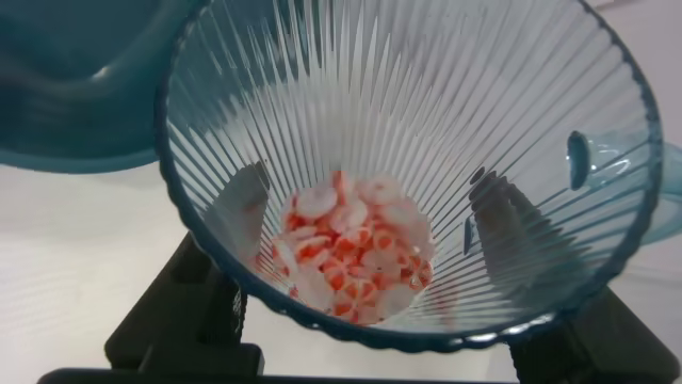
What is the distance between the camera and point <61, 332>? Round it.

Around 18 centimeters.

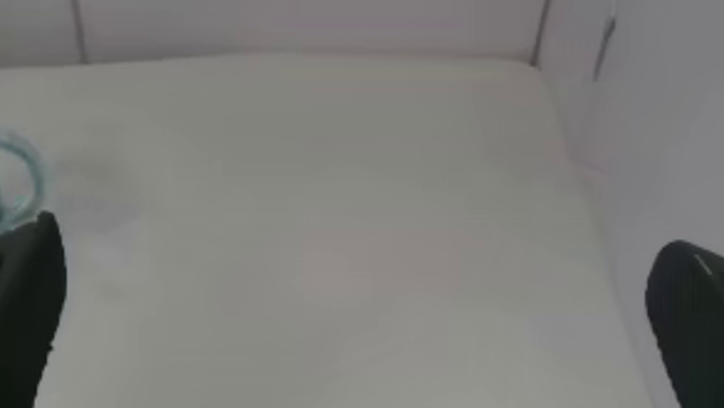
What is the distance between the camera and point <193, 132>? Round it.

Around 62 centimeters.

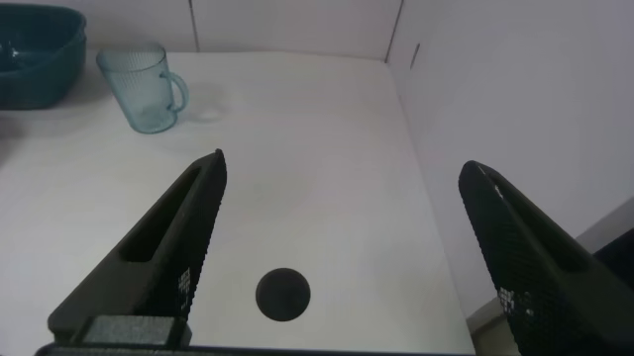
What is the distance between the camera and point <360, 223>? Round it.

Around 42 centimeters.

